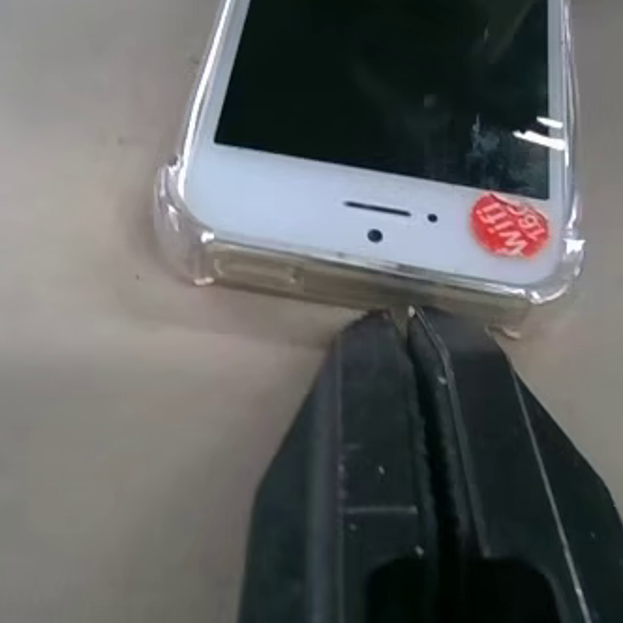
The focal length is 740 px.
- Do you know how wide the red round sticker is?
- Somewhere near 0.5 inches.
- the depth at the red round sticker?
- Roughly 4.1 inches from the viewpoint.
